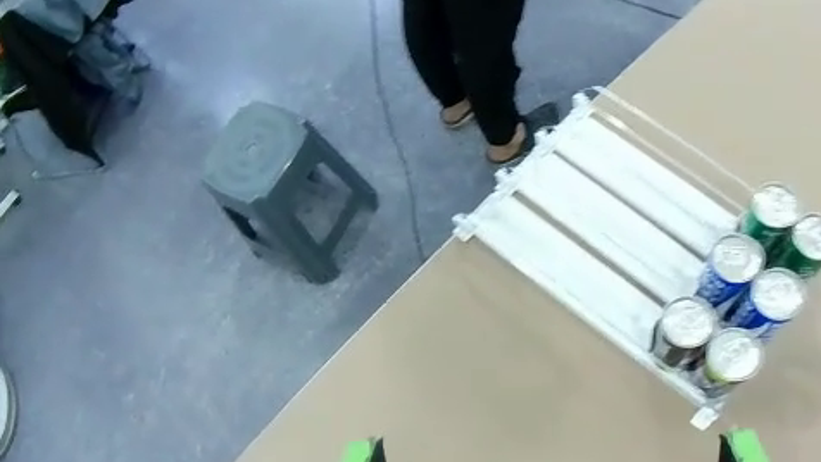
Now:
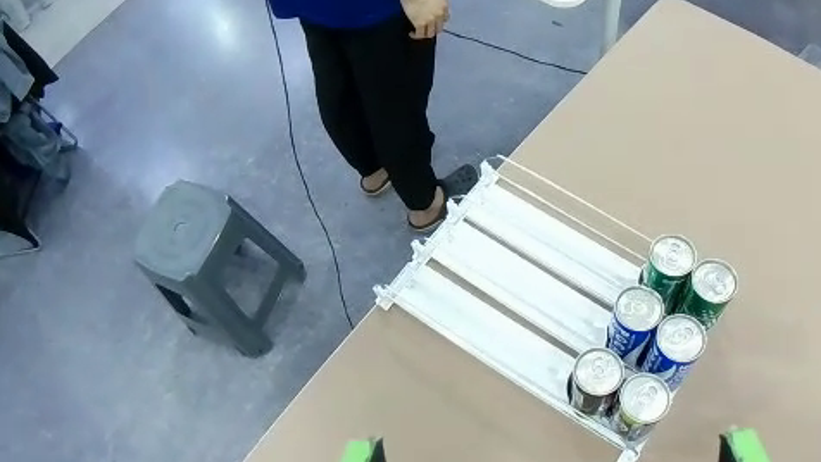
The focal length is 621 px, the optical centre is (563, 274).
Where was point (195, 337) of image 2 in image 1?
[259, 260]
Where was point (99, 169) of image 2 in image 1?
[171, 90]
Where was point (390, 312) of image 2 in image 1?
[468, 245]
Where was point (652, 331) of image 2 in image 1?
[747, 284]
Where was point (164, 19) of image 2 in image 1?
out of view
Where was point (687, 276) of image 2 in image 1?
[788, 229]
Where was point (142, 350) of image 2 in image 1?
[205, 271]
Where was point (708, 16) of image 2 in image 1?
out of view
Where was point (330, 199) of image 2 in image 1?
[407, 128]
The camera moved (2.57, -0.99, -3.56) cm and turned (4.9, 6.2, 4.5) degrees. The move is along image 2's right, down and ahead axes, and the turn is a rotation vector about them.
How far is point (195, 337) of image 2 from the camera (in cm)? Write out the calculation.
In image 1: (259, 260)
Lens distortion: too large to triangulate
Estimated depth ≈ 170.5 cm
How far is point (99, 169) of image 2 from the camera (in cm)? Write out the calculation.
In image 1: (171, 90)
Lens distortion: too large to triangulate
Estimated depth ≈ 195.5 cm
